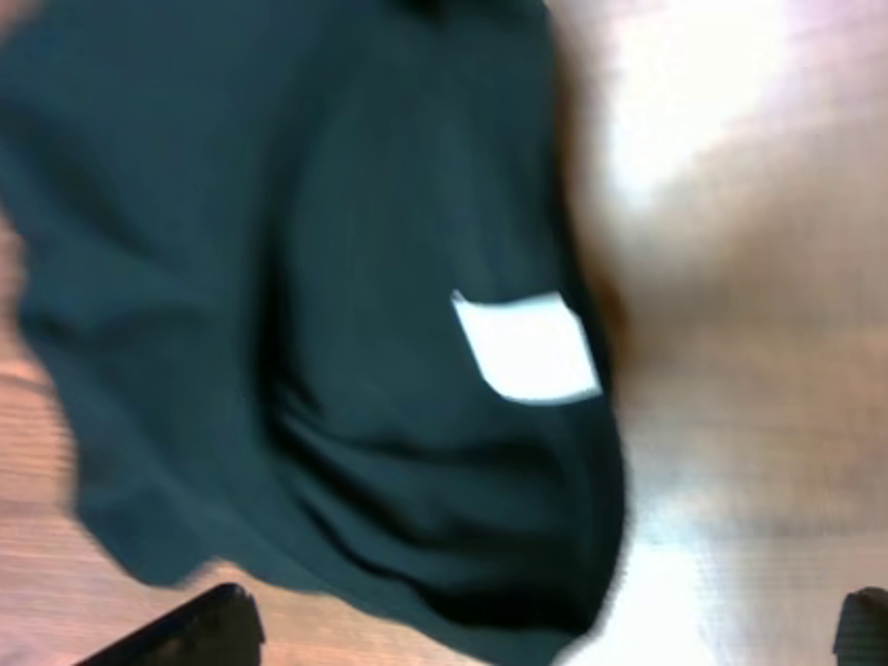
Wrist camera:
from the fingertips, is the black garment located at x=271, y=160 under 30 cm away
Yes
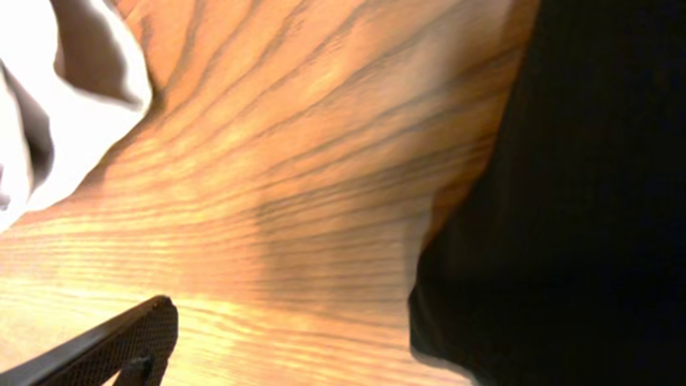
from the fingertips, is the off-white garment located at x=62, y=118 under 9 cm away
No
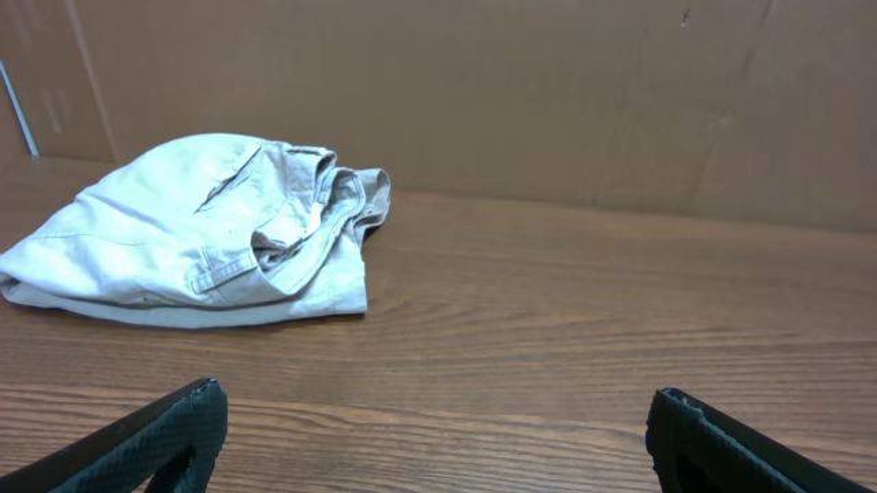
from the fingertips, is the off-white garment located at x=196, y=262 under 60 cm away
Yes
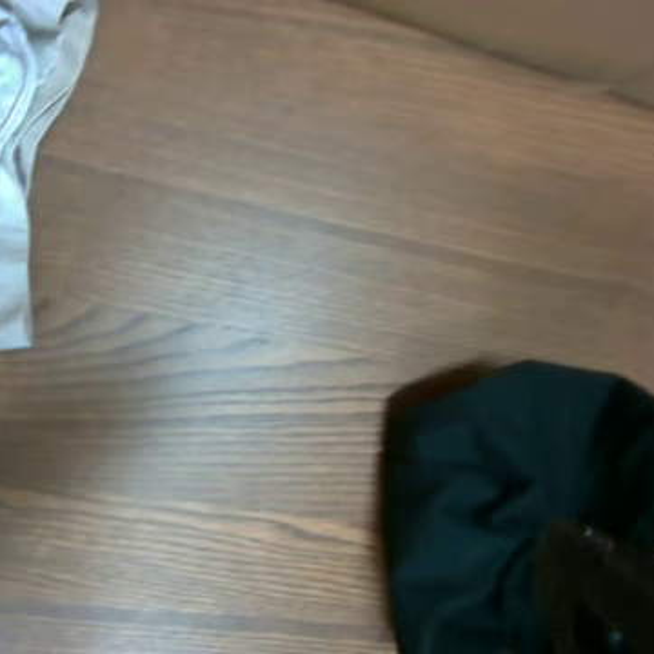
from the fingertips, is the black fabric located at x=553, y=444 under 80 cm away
Yes
